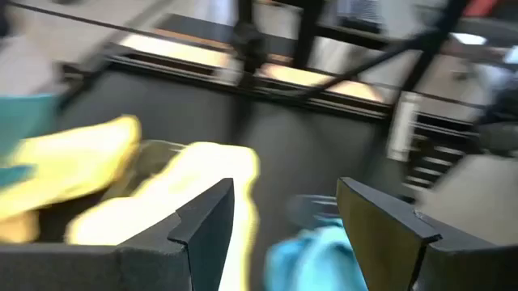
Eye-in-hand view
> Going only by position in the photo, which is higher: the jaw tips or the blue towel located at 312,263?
In the photo, the jaw tips appear higher than the blue towel located at 312,263.
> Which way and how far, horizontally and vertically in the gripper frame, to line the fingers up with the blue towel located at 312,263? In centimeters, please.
It's 4.0 centimeters to the right and 14.1 centimeters down.
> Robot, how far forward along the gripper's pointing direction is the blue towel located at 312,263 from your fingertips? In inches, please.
4.3 inches from the fingertips.
